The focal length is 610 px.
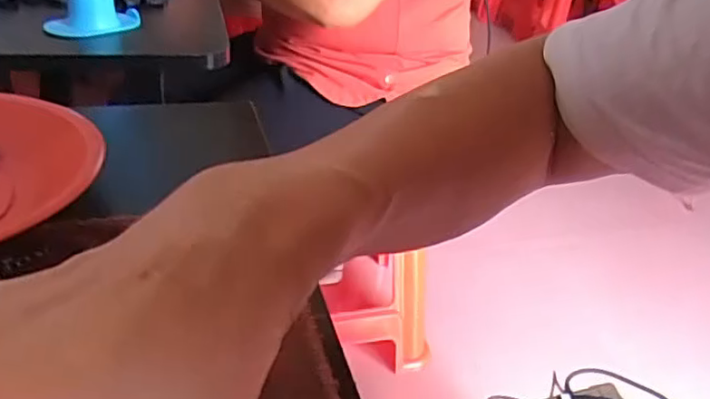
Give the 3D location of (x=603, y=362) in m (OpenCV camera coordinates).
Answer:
(0.503, 0.326, 1.233)

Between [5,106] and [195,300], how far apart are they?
11.49 inches

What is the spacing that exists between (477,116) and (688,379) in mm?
1154

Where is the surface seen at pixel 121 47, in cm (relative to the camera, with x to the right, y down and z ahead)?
(-22.9, -15.1, 61.3)

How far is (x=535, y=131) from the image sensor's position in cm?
30.6

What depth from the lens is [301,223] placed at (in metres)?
0.185

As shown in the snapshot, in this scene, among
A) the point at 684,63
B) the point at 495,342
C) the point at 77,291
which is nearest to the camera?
the point at 77,291

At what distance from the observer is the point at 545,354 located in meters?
1.257

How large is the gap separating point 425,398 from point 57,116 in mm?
1018

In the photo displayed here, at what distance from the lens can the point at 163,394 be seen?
14.5 cm

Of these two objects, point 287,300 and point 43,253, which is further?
point 43,253

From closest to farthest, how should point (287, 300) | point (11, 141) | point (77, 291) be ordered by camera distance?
point (77, 291) → point (287, 300) → point (11, 141)

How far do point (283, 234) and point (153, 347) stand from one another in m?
0.048

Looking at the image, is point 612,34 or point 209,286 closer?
point 209,286

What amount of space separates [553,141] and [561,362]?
106.5 cm

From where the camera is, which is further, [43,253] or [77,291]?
[43,253]

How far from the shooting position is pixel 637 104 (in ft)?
0.889

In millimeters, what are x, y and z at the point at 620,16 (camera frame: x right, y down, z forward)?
(129, -88, 282)

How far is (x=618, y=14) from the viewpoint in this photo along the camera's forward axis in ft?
0.932

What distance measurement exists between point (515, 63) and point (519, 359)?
1082mm

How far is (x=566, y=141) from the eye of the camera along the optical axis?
323mm

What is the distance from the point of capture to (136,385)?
0.461 feet

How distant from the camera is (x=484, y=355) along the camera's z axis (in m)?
1.224
